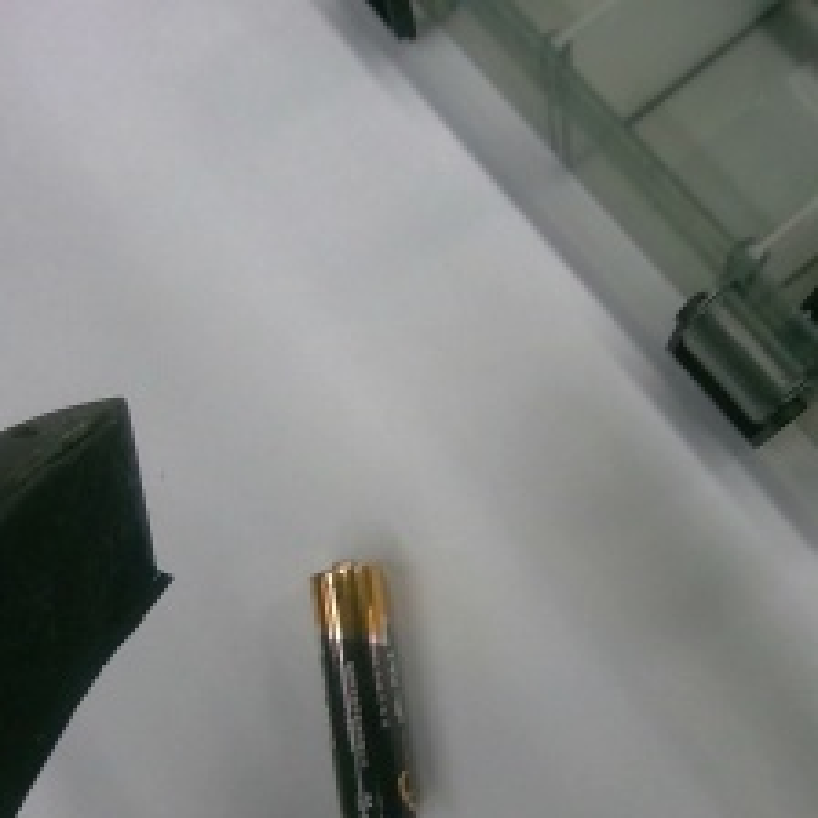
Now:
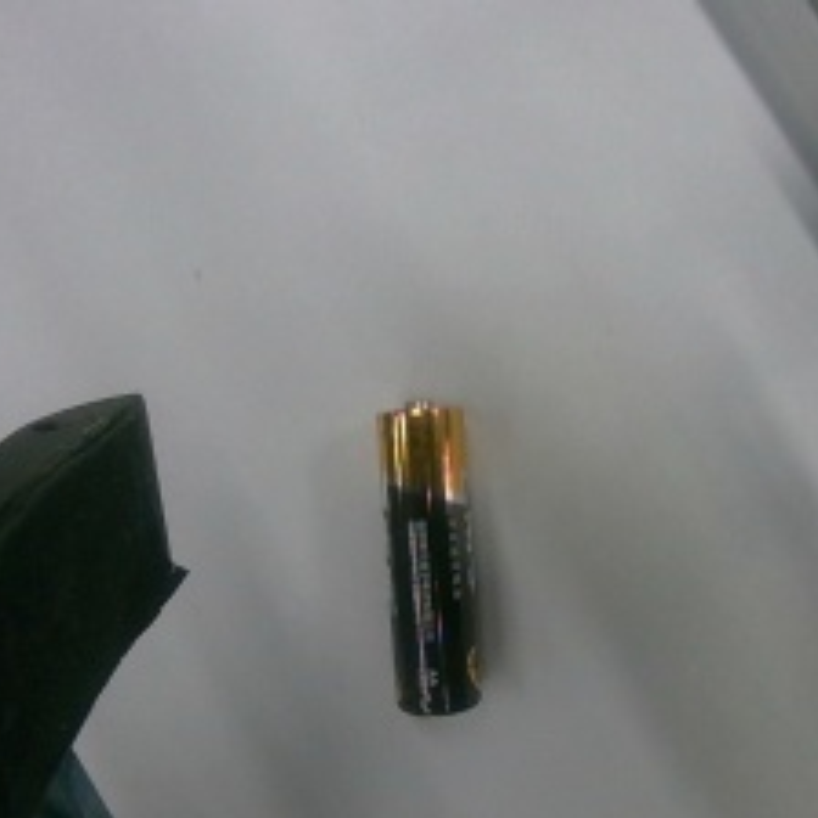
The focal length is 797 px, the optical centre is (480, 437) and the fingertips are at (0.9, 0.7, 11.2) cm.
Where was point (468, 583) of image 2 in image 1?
[396, 714]
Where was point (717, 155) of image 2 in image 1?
[567, 346]
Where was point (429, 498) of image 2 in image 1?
[355, 642]
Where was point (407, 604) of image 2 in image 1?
[343, 736]
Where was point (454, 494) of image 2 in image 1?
[378, 638]
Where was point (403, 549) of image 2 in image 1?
[337, 688]
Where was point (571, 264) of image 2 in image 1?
[461, 440]
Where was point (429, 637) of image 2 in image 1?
[363, 763]
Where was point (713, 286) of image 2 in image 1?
[577, 446]
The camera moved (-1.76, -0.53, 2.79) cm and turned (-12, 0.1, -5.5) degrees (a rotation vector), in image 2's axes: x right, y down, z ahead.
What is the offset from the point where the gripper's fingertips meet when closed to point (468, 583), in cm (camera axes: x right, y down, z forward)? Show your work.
In image 1: (396, 714)
Lens distortion: small
With the camera's turn undone = (396, 714) rotated by (12, -0.1, 5.5) degrees = (381, 529)
Parallax in x = 381 - 468 = -87 px
Pixels from centre = 381 - 480 = -99 px
Depth = (focal length * move right - pixels from centre * move ahead) / parallax = (797 * (-1.76) - (-99) * 2.79) / (-87) = (-1402.72 - (-276.21)) / (-87) = -1126.51 / (-87) = 12.9 cm
Right of the camera = (x - centre x) * depth / focal length = (468 - 480) * 12.9 / 797 = -0.2 cm
Down from the camera = (y - centre y) * depth / focal length = (583 - 437) * 12.9 / 797 = 2.4 cm
From the fingertips = (right, down, depth) - fingertips = (-0.2, 2.4, 12.9) - (0.9, 0.7, 11.2) = (-1.1, 1.7, 1.7) cm
Would the fingertips close on that exact spot? no
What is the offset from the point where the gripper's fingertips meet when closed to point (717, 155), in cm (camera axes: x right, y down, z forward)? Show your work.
In image 1: (567, 346)
Lens distortion: small
With the camera's turn undone = (567, 346) rotated by (12, -0.1, 5.5) degrees = (587, 180)
Parallax in x = 587 - 717 = -130 px
Pixels from centre = 587 - 480 = 107 px
Depth = (focal length * move right - pixels from centre * move ahead) / parallax = (797 * (-1.76) - 107 * 2.79) / (-130) = (-1402.72 - 298.53) / (-130) = -1701.25 / (-130) = 13.1 cm
Right of the camera = (x - centre x) * depth / focal length = (717 - 480) * 13.1 / 797 = 3.9 cm
Down from the camera = (y - centre y) * depth / focal length = (155 - 437) * 13.1 / 797 = -4.6 cm
From the fingertips = (right, down, depth) - fingertips = (3.9, -4.6, 13.1) - (0.9, 0.7, 11.2) = (3.0, -5.3, 1.9) cm
Would the fingertips close on that exact spot? no
